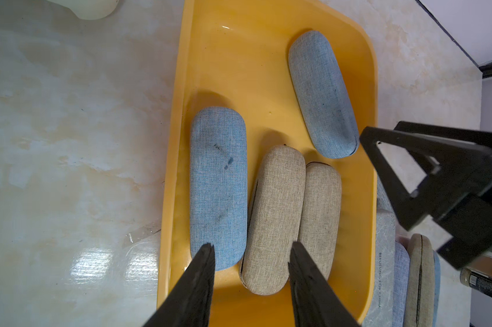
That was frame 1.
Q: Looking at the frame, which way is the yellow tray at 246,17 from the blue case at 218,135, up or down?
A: up
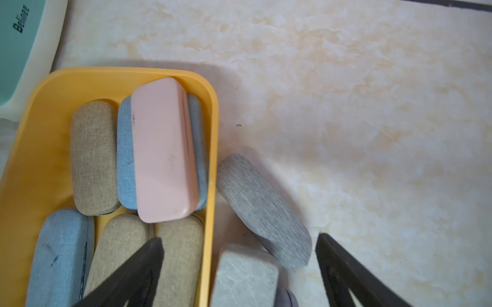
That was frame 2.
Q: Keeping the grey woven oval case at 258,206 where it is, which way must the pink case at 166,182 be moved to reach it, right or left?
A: right
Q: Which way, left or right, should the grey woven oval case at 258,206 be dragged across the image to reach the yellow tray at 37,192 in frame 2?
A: left
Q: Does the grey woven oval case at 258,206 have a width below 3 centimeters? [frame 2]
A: Nope
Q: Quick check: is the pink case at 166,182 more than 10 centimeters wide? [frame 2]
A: Nope
